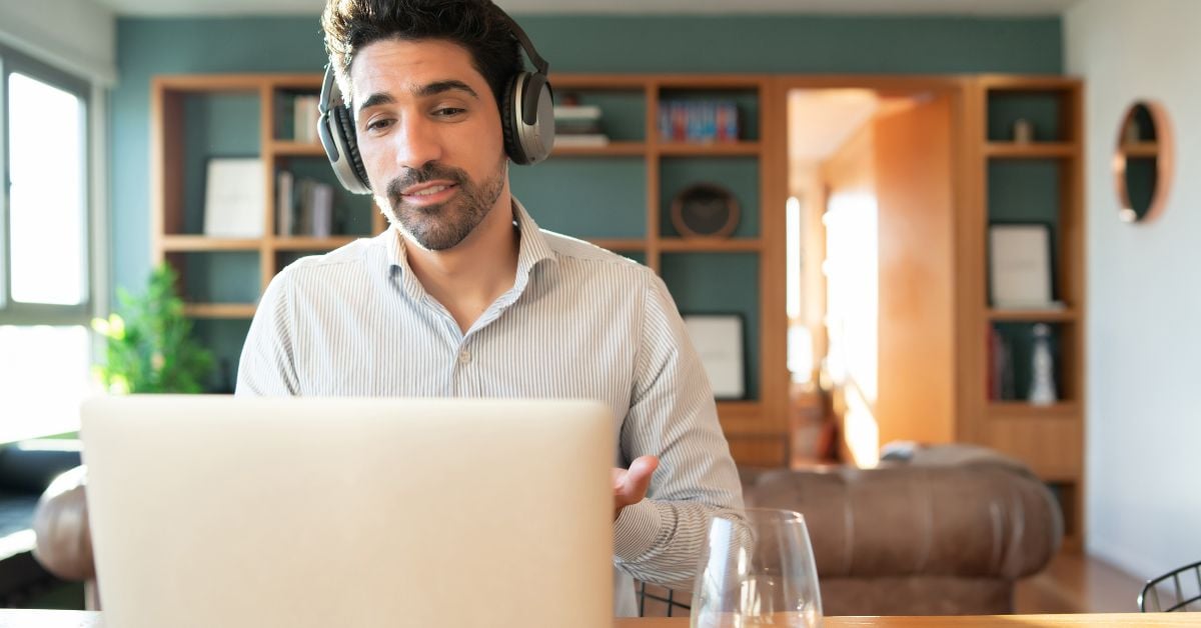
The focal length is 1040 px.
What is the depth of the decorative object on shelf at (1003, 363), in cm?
521.1
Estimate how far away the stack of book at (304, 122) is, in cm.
510.9
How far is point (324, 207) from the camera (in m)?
5.195
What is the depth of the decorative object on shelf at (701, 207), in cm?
537.1
